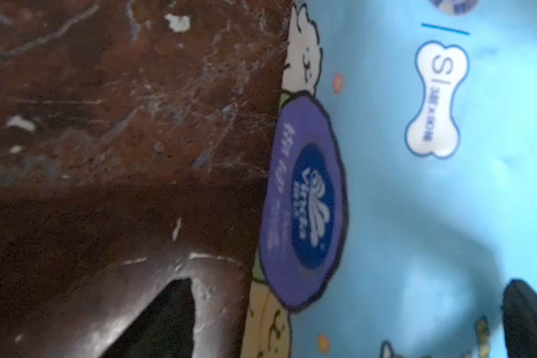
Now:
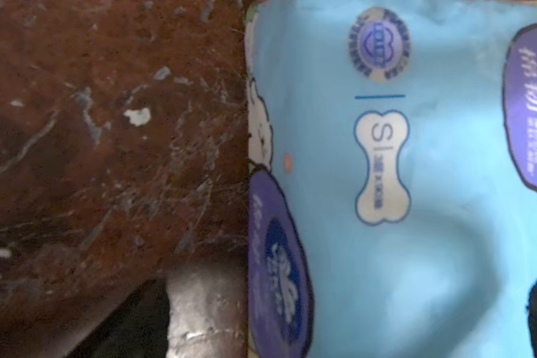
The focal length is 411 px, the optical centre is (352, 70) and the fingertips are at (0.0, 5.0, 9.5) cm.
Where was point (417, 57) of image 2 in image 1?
out of view
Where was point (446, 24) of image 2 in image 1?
out of view
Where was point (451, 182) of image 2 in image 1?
[497, 132]
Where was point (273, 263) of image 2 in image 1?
[302, 188]
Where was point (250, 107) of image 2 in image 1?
[293, 36]
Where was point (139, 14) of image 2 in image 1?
out of view
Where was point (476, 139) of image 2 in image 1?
[525, 97]
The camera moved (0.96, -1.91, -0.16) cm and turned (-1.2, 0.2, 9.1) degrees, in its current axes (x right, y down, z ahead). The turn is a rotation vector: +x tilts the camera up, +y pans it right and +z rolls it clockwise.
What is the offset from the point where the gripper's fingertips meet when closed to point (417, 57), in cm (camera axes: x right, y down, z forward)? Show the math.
Match in image 1: out of view, so can't triangulate
Estimated depth ≈ 9.7 cm
Right of the camera = (x - centre x) × depth / focal length = (417 - 352) × 9.7 / 411 = 1.5 cm
Down from the camera = (y - centre y) × depth / focal length = (57 - 70) × 9.7 / 411 = -0.3 cm
Offset = (right, down, depth) - fingertips = (1.5, -0.3, 9.7) - (0.0, 5.0, 9.5) = (1.5, -5.3, 0.2) cm
Between the fingers? no
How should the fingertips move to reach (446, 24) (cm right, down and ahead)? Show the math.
Match in image 1: out of view, so can't triangulate
Estimated depth ≈ 10.2 cm
Right of the camera = (x - centre x) × depth / focal length = (446 - 352) × 10.2 / 411 = 2.3 cm
Down from the camera = (y - centre y) × depth / focal length = (24 - 70) × 10.2 / 411 = -1.1 cm
Offset = (right, down, depth) - fingertips = (2.3, -1.1, 10.2) - (0.0, 5.0, 9.5) = (2.3, -6.1, 0.7) cm
Between the fingers? no
